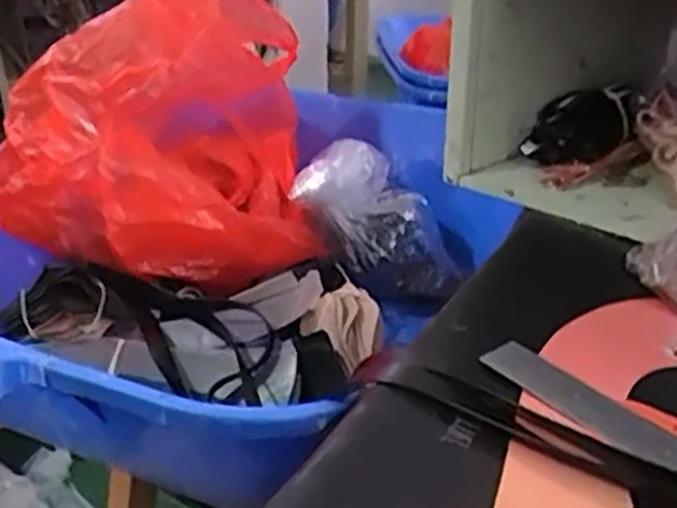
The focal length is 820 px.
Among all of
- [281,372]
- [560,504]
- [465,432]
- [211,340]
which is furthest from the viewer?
[211,340]

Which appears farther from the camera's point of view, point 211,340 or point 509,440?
point 211,340

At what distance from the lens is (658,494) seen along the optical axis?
0.325 metres

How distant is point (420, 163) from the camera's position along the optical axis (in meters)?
0.964

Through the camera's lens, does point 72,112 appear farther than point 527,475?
Yes

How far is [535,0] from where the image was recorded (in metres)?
0.698

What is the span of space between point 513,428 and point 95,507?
3.787ft

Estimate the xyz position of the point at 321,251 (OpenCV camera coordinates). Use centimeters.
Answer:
(-1.7, -0.3, 82.7)

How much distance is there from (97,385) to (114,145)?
0.309m

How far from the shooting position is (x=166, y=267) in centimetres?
78.7

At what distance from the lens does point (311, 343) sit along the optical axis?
0.710 m

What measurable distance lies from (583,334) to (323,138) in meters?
0.589

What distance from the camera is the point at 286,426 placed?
44.9 cm

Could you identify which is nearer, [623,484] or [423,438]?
[623,484]

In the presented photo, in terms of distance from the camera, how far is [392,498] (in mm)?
377

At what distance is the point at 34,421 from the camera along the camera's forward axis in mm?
619

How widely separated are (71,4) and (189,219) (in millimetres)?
1850

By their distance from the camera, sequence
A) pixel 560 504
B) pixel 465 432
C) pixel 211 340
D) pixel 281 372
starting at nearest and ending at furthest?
pixel 560 504, pixel 465 432, pixel 281 372, pixel 211 340

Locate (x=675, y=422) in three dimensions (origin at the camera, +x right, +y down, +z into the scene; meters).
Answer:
(0.157, 0.078, 0.380)

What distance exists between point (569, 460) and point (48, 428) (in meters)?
0.419

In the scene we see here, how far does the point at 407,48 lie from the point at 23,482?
999 mm

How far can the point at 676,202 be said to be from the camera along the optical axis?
0.596m

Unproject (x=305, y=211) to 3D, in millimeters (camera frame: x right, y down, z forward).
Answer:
(-33, -42, 823)
